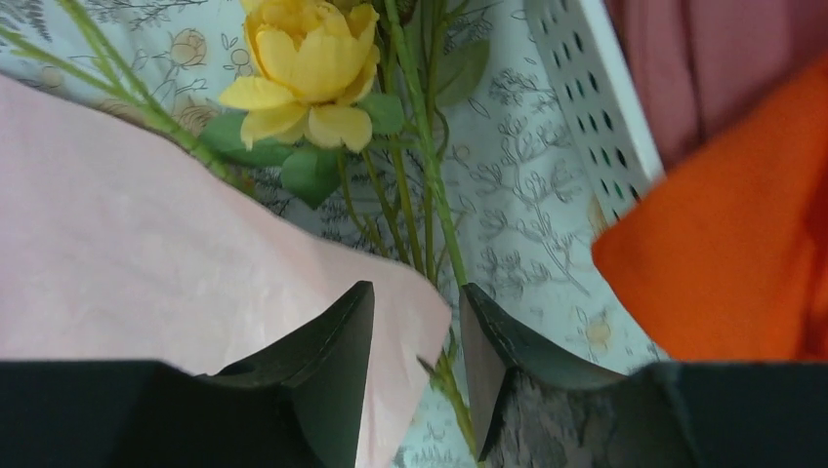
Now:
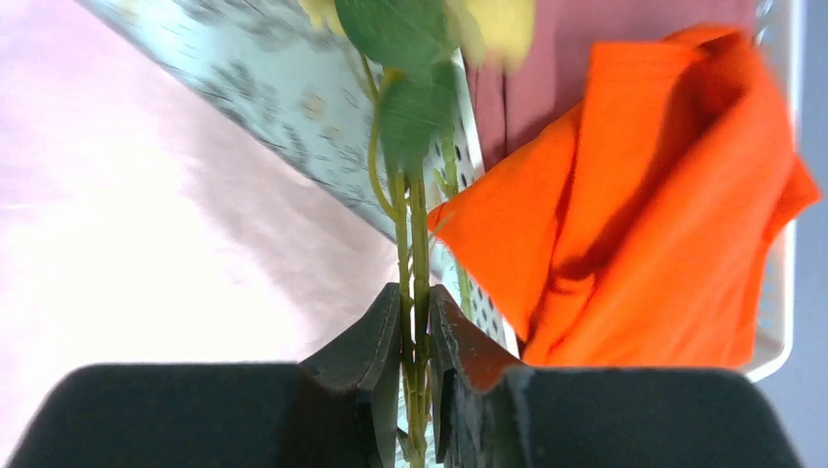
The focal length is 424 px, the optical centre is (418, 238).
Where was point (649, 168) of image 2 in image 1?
out of view
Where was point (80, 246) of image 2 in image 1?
[226, 303]
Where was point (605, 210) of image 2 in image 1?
out of view
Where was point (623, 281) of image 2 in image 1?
out of view
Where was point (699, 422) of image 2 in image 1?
on the gripper
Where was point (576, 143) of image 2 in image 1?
out of view
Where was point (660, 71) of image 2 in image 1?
out of view
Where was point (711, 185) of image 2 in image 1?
out of view
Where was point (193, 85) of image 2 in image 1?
hidden
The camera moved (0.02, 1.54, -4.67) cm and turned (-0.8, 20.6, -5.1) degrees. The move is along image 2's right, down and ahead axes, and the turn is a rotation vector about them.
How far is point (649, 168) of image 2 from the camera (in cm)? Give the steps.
Match in image 1: out of view, so can't triangulate
Depth by eye ≈ 19.2 cm
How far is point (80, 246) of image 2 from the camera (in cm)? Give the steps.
Match in image 1: (226, 303)
Lens distortion: small
Corrected for the turn = (226, 303) rotated by (0.8, -20.6, 5.1) degrees = (-12, 284)
Parallax in x = -12 - 80 = -92 px
Pixels from centre = -12 - 418 = -430 px
Depth = (focal length × move right - pixels from centre × move ahead) / parallax = (424 × 0.02 - (-430) × (-4.67)) / (-92) = (8.48 - 2008.1) / (-92) = -1999.62 / (-92) = 21.7 cm
